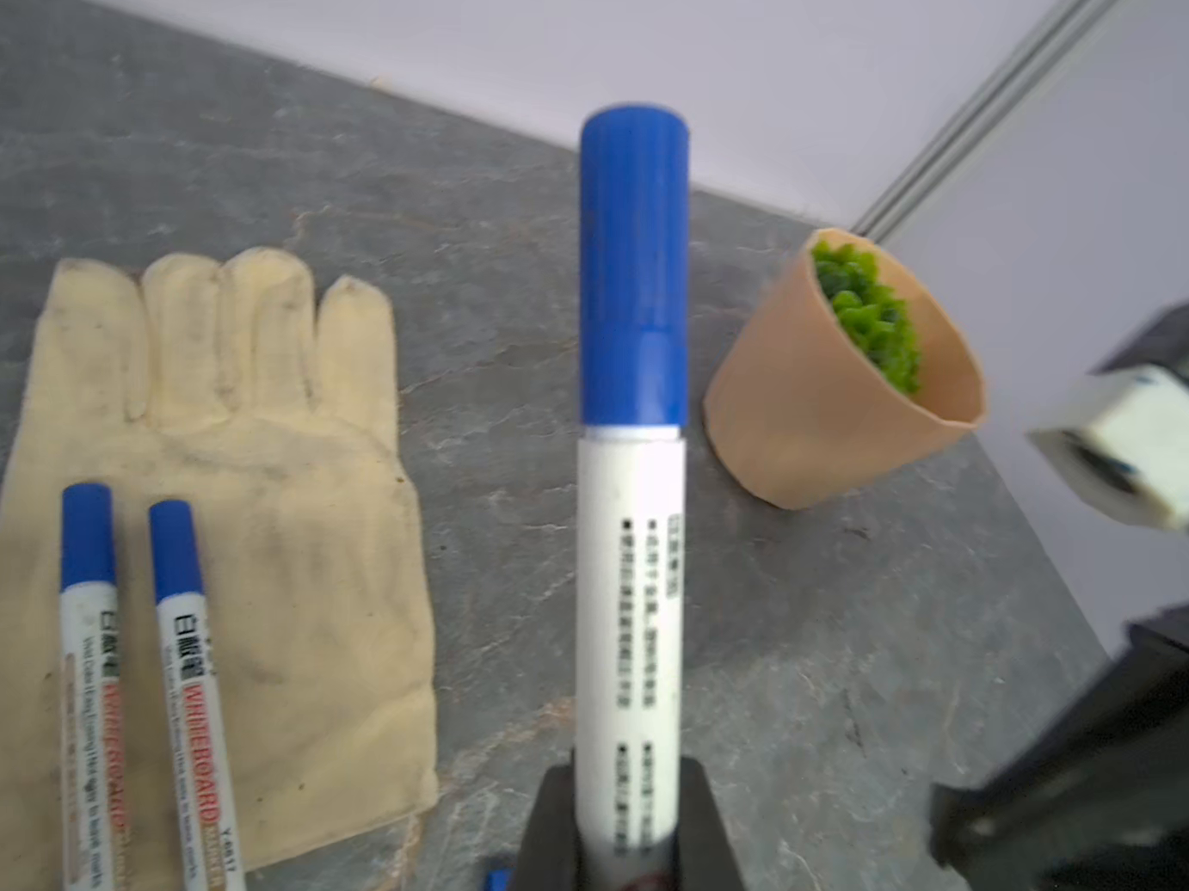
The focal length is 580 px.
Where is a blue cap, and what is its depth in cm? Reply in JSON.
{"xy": [634, 266], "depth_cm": 6.2}
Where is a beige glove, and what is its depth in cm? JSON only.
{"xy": [273, 462], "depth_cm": 23.8}
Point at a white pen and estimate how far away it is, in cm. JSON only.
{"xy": [630, 588], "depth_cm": 6.5}
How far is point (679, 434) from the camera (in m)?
0.067
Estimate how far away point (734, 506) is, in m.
0.375
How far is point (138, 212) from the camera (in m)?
0.277
